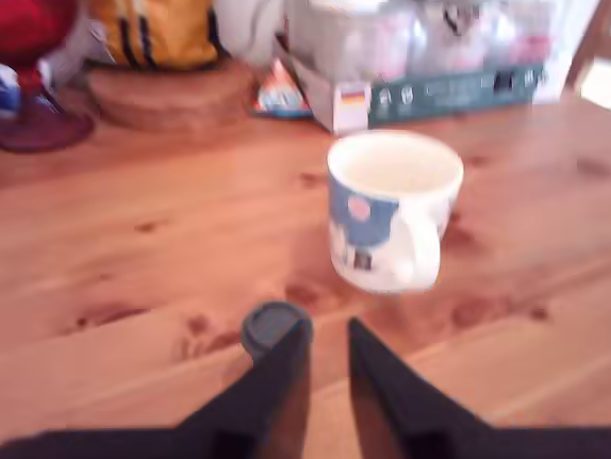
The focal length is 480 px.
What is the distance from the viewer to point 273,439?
0.086 m

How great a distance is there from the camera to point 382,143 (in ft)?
1.058

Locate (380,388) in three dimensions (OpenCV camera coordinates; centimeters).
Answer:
(1.4, 3.0, 9.2)

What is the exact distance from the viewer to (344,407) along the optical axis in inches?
9.69

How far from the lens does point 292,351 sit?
4.33 inches

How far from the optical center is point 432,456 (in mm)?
61

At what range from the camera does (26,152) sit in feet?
1.506

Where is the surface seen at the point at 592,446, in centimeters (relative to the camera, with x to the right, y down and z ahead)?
(3.2, 2.4, 5.4)

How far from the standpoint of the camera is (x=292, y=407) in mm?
102

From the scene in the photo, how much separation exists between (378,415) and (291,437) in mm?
22

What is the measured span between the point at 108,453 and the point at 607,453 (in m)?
0.056

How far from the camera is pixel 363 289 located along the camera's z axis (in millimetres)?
317

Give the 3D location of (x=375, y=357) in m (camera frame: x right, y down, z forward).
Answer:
(0.015, 0.028, 0.106)

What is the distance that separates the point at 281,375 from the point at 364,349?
2.2 centimetres

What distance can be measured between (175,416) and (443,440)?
21.0cm

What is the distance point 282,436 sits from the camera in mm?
93
